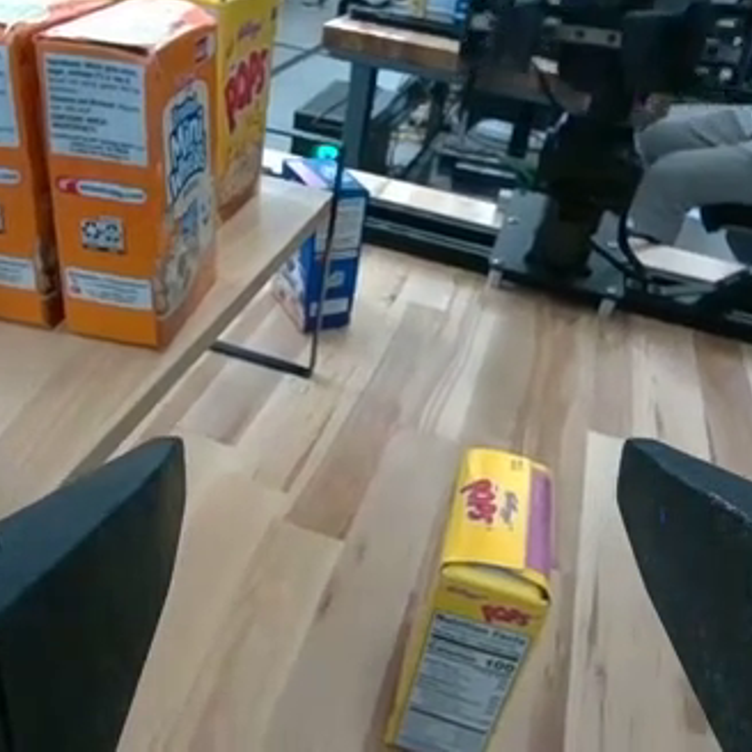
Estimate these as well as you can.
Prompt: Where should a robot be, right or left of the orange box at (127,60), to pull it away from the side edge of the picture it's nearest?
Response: right

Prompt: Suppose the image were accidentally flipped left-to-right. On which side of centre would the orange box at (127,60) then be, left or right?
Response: right

